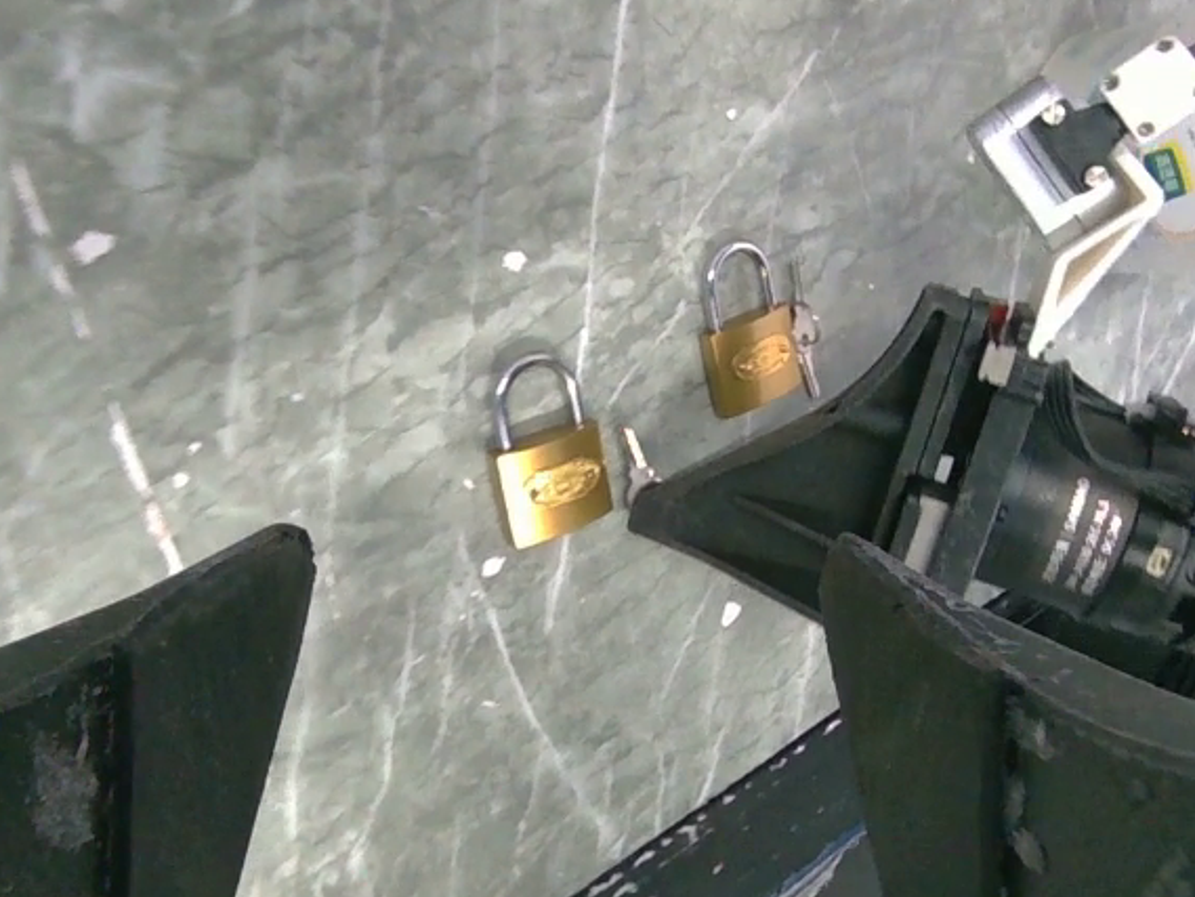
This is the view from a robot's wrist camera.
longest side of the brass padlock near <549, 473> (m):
0.057
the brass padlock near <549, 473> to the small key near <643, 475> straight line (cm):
4.7
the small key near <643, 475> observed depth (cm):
31.4
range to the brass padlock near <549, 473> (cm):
27.8
